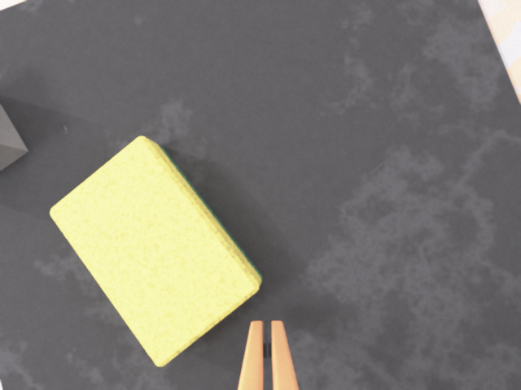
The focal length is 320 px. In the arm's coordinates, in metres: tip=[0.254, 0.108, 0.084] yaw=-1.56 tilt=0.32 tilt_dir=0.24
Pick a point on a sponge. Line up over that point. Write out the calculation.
Sponge: at (156, 249)
Where the gripper would land: (269, 316)
Error right in the image ~ -0.053 m
Error up in the image ~ 0.039 m
Image right, in the arm's axes = (cos(yaw), sin(yaw)) = (cos(-1.56), sin(-1.56)) = (0.011, -1.000)
Image up, in the arm's axes = (-sin(yaw), cos(yaw)) = (1.000, 0.011)
Move = error right * image right + error up * image up = -0.053 * (0.011, -1.000) + 0.039 * (1.000, 0.011) = (0.038, 0.053) m
New position = tip + move = (0.254, 0.108) + (0.038, 0.053) = (0.292, 0.161) m
Length of the move = sqrt(0.038**2 + 0.053**2) = 0.065 m
Lined up before the move (within 0.02 m)? 0.065 >= 0.02, so no
